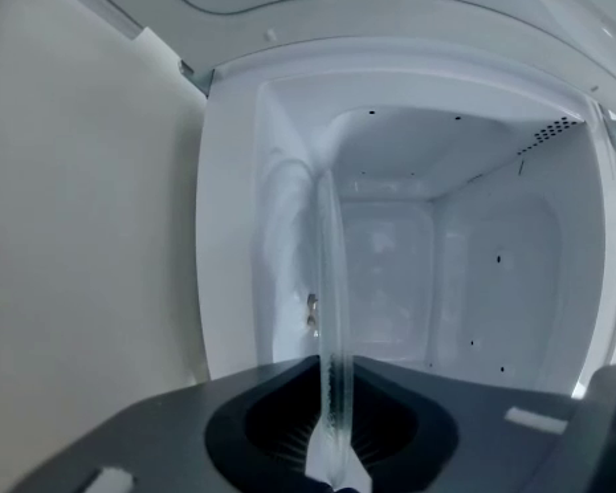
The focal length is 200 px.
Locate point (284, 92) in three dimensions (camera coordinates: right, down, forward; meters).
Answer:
(-0.012, -0.069, 0.078)

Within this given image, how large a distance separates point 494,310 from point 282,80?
0.26m

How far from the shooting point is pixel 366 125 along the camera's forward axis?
5.31 inches

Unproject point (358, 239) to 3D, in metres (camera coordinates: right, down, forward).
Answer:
(0.080, -0.012, 0.313)

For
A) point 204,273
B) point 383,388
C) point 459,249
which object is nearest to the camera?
point 383,388

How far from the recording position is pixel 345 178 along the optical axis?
24.7cm

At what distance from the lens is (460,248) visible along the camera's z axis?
216 mm

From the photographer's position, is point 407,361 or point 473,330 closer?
point 473,330

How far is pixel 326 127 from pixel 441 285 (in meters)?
0.27

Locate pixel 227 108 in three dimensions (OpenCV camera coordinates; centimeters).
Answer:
(-3.7, -6.2, 7.8)

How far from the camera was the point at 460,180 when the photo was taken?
18.0 cm

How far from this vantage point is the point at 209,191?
0.262 ft

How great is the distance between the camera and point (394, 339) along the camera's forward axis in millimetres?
296

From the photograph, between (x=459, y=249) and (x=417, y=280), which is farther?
(x=417, y=280)

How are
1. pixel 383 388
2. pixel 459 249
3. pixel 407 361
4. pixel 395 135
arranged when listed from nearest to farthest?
1. pixel 383 388
2. pixel 395 135
3. pixel 459 249
4. pixel 407 361

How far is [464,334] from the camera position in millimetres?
197

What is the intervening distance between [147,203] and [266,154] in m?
0.06

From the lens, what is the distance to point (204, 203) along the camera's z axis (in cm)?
8.1

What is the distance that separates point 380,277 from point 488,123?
0.25 meters

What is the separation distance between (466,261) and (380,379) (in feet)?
0.72

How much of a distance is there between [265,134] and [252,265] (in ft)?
0.19

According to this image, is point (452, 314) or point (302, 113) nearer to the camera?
point (302, 113)

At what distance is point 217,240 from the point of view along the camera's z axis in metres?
0.08
